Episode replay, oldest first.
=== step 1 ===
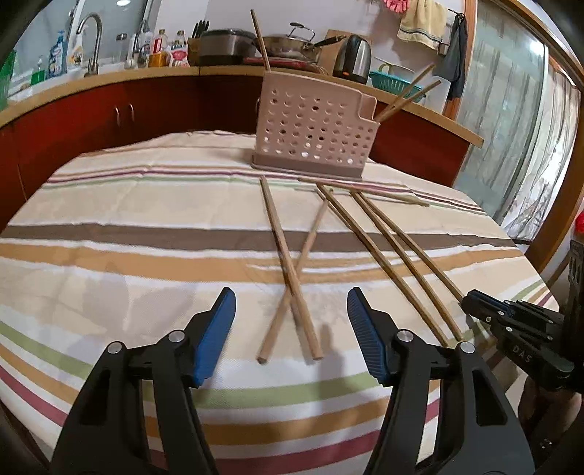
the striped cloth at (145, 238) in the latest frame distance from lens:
0.172 m.
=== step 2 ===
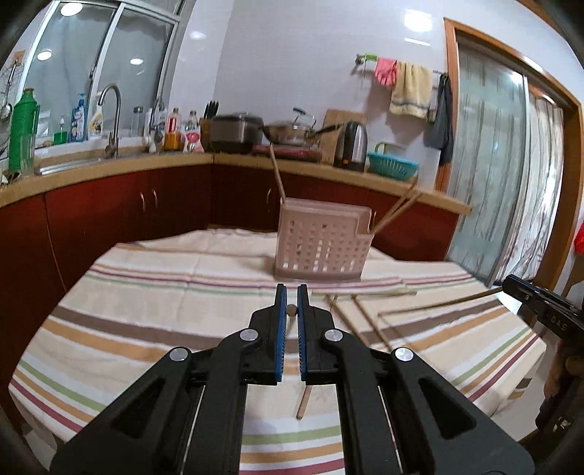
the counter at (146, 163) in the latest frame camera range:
0.633 m.
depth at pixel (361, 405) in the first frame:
0.101 m.
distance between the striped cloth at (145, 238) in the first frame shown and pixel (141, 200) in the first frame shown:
0.071 m.
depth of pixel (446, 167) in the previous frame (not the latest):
0.620 m.
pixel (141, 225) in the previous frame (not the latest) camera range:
0.182 m.
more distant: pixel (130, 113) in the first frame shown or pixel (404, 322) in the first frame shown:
Pixel (130, 113) in the first frame shown.
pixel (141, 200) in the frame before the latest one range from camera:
0.213 m.
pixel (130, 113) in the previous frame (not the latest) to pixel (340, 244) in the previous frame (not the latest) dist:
0.779 m.
